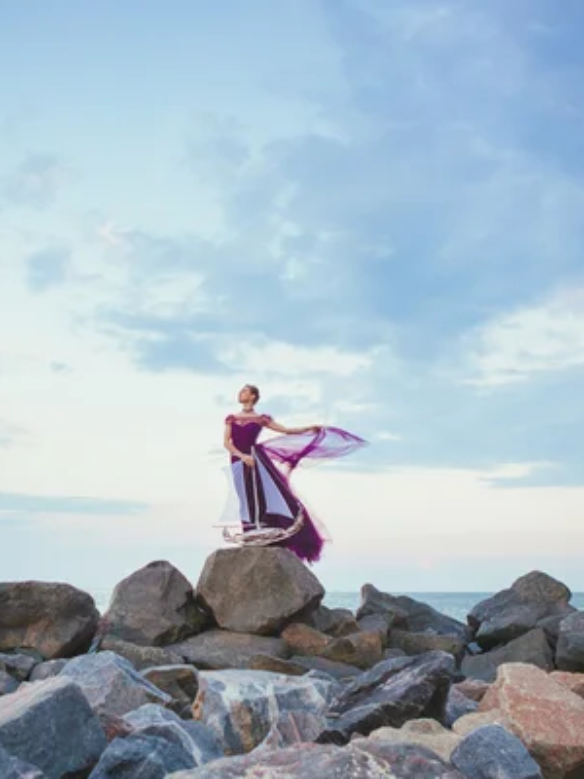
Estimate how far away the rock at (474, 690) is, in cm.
979.7
